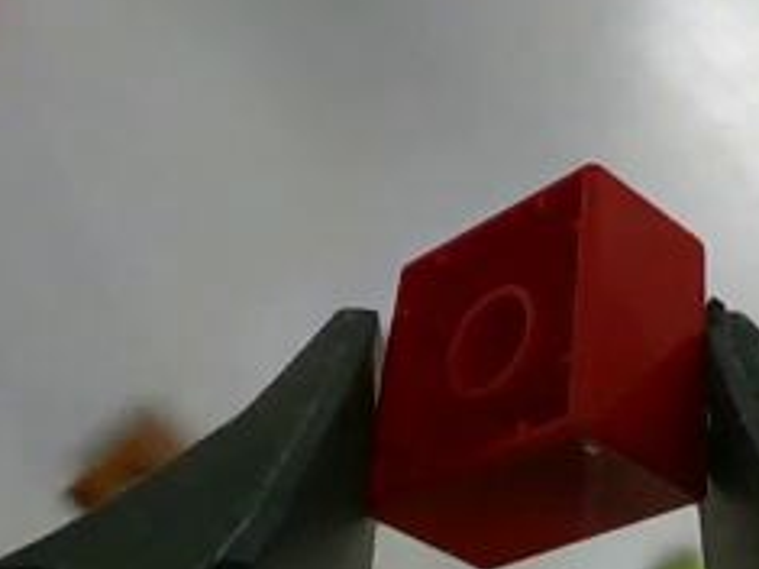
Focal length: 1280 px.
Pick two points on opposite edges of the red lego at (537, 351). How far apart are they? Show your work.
Real size ≈ 3.9 cm
Edges: (537, 192), (537, 554)
Apparent size = 554 − 192 = 362 px
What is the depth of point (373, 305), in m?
0.353
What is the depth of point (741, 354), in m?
0.123
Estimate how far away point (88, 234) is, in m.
0.350
